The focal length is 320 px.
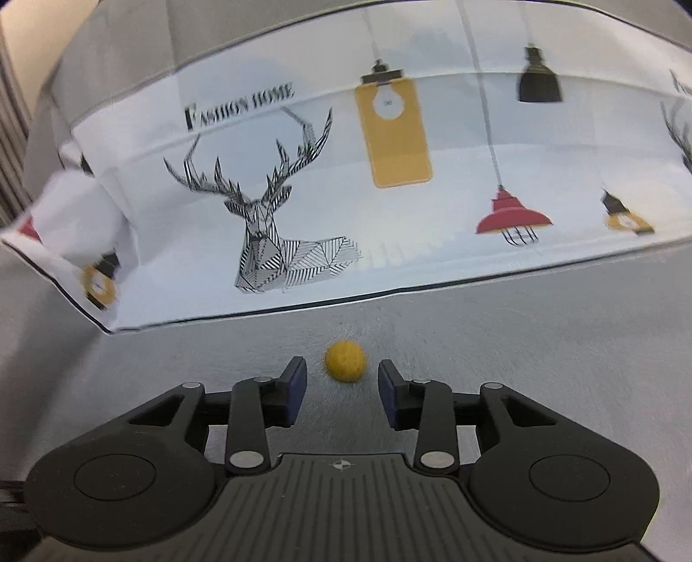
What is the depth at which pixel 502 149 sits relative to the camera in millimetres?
279

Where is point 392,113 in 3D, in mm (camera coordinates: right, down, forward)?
(49, -173, 283)

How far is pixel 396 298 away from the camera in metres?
0.248

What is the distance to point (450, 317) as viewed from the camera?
0.224 metres

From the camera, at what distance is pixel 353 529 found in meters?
0.039

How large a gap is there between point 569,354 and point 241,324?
256 mm

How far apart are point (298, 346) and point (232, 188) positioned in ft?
0.658

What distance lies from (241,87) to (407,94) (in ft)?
0.563

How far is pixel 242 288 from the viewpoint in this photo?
0.981 feet

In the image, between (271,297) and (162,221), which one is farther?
(162,221)

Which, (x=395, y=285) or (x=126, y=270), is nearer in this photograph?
(x=395, y=285)

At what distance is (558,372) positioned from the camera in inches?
6.68

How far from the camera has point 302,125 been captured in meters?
0.299

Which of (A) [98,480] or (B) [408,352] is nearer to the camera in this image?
(A) [98,480]

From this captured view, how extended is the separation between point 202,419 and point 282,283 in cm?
21.4

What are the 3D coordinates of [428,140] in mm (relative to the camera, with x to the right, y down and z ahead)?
(85, -148, 289)

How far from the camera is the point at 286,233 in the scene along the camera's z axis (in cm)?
32.4
